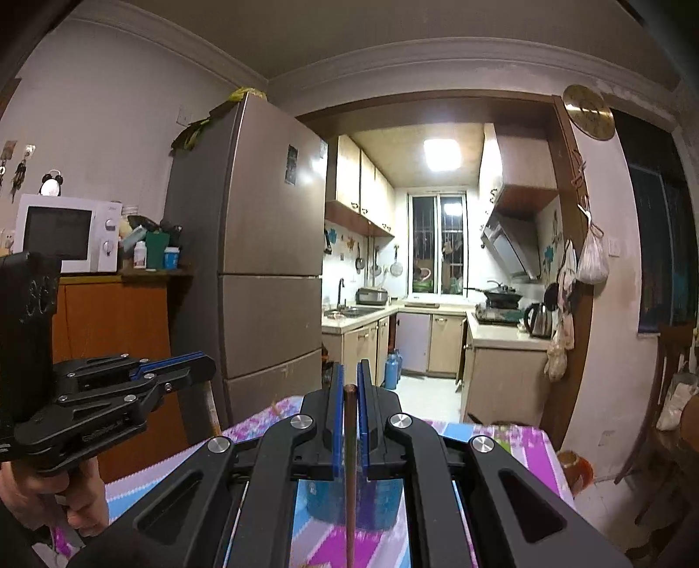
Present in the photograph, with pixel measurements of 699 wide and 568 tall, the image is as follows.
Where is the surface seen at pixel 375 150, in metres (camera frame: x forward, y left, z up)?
(2.274, -0.255, 1.394)

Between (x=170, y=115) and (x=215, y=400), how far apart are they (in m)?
1.414

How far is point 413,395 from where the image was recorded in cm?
243.4

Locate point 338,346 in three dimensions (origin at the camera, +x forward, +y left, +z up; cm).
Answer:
(168.8, 6.2, -31.0)

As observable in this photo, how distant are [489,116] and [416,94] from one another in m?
0.444

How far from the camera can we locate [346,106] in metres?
1.284

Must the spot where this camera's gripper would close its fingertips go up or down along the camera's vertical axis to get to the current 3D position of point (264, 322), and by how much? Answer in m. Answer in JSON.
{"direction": "down", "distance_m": 0.054}

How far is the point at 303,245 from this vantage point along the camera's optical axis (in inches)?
44.02

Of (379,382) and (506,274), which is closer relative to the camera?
(379,382)

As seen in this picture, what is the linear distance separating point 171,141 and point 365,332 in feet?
5.947

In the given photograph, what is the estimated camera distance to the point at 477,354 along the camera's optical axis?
1.340m

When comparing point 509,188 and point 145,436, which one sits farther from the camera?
point 509,188

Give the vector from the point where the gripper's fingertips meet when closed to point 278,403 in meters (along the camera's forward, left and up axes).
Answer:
(0.618, 0.210, -0.283)

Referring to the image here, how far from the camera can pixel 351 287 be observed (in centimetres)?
309.5

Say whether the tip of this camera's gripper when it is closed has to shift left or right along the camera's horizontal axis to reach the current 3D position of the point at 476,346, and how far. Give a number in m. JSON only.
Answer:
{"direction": "right", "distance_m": 0.701}

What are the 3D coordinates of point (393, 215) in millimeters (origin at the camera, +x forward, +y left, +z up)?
(3279, -580, 1048)

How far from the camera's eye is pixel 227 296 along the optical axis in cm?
79.3

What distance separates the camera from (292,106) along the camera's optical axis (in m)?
1.435

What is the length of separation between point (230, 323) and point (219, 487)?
32.95 inches

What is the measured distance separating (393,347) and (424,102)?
2468mm

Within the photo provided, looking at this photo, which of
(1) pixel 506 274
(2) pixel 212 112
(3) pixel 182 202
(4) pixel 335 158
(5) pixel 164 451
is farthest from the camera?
(1) pixel 506 274

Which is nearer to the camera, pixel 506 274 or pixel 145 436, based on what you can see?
pixel 145 436

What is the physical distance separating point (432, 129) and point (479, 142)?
1.527 ft

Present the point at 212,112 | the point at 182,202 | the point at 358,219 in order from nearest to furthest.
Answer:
the point at 212,112 → the point at 182,202 → the point at 358,219

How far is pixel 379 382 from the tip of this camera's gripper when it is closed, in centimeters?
247.3

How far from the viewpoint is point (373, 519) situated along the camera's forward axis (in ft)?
0.947

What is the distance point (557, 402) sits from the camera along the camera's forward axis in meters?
1.028
